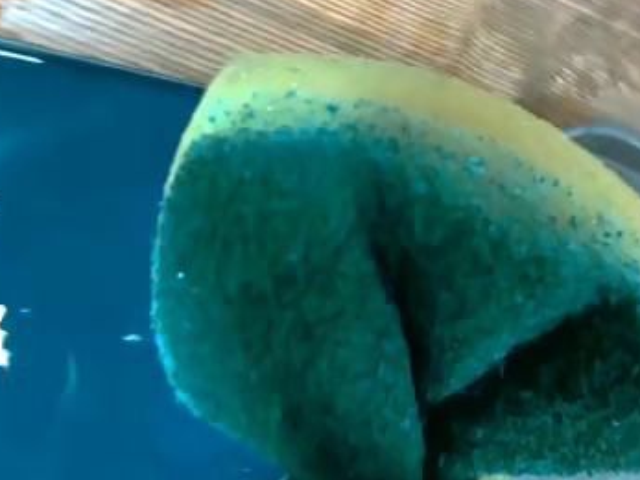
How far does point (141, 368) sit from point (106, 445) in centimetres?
4.0

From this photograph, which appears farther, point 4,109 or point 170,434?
point 170,434

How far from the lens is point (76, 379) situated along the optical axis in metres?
0.25

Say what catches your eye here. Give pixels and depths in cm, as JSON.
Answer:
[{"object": "green sponge", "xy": [425, 318], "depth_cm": 6.7}]

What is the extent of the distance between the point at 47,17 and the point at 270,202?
0.18m

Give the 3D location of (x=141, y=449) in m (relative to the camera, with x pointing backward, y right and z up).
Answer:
(-0.272, -0.077, -0.091)

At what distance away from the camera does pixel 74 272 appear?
238mm

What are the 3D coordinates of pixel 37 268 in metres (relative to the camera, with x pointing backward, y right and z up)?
(-0.235, -0.104, -0.010)

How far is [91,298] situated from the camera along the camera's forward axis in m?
0.24

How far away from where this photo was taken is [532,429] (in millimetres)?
67

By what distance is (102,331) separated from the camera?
24.8cm

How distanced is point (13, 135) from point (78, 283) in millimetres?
59

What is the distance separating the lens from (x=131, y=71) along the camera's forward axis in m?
0.22

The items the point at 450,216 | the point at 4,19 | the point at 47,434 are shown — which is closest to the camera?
the point at 450,216

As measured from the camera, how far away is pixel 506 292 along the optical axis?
63mm

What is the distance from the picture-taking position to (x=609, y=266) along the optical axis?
0.06 meters

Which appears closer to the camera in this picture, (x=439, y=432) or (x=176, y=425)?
(x=439, y=432)

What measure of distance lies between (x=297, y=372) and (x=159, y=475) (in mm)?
239
